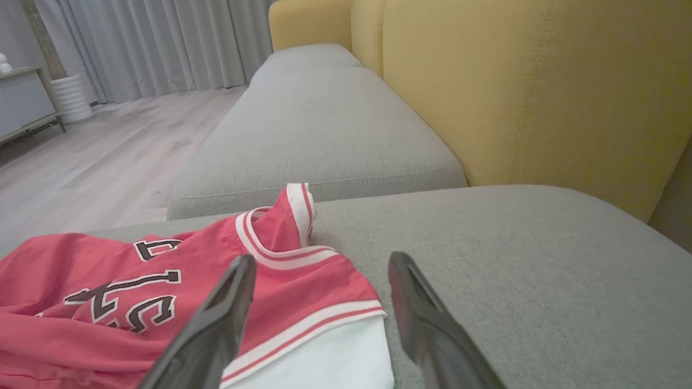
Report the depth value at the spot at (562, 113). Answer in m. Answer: ~0.507m.
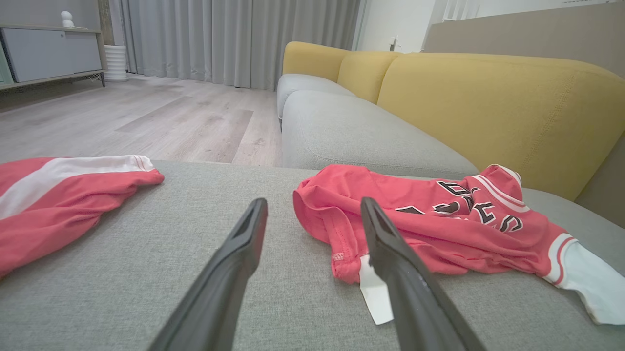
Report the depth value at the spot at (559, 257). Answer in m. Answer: ~0.258m.
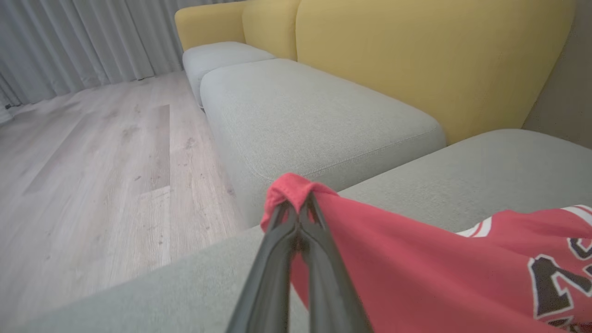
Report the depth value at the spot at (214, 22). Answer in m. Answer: ~2.089m.
